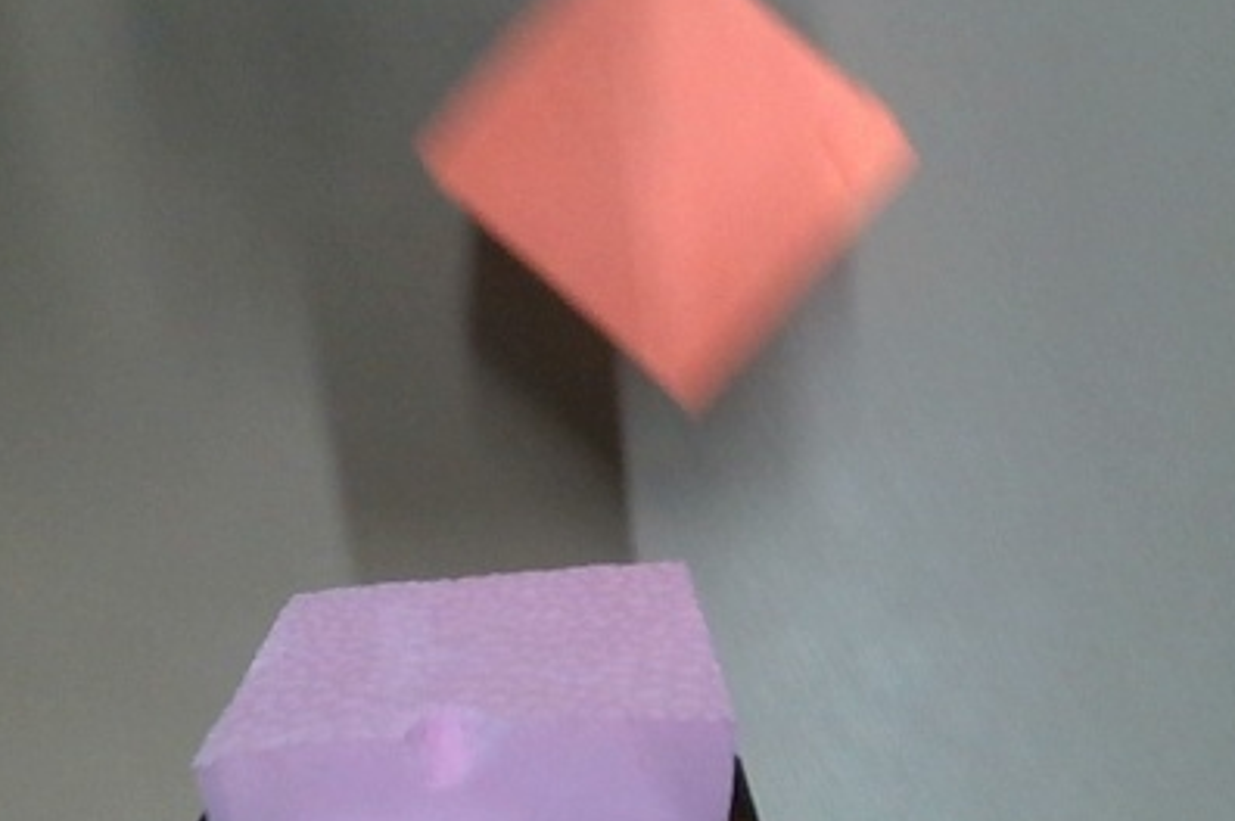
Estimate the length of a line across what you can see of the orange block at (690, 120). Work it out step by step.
Physical size ≈ 6.0 cm
Edges: (548, 282), (781, 18)
Size in pixels = sqrt((781 - 548)^2 + (282 - 18)^2) = 352 px
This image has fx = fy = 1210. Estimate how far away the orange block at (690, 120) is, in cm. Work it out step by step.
Depth = focal length * physical size / size in pixels = 1210 * 6.0 / 352 = 20.6 cm
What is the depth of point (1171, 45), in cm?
25.3
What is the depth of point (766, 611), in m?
0.269
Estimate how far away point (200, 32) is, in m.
0.272
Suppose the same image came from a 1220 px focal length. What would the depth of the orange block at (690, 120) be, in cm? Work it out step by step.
Depth = focal length * physical size / size in pixels = 1220 * 6.0 / 352 = 20.8 cm
